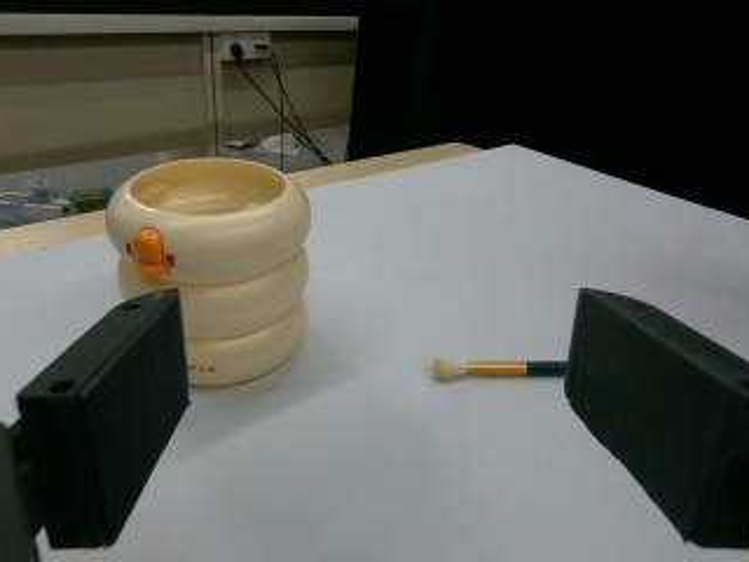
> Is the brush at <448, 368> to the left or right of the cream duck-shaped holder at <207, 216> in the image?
right
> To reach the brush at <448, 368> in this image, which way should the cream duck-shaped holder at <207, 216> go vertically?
down
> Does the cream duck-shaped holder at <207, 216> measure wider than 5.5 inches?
no
